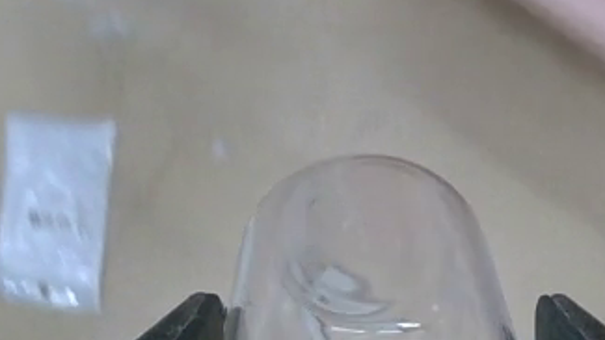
**Length of the small white packet at (49, 242)? Give it in millimeters. Format: JSON**
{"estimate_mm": 97}

**What depth would a depth sensor at the camera report for the small white packet at (49, 242)? Give it in millimeters. Format: JSON**
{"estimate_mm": 414}

